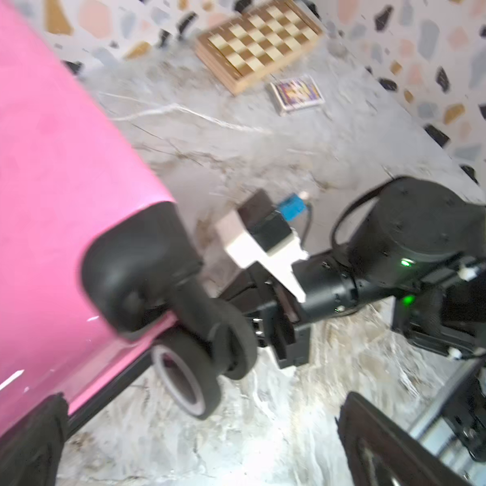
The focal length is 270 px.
Robot, how far are your fingertips from the wheel at (183, 367) (mm)? Answer in a sentence.
=> That's about 58 millimetres.
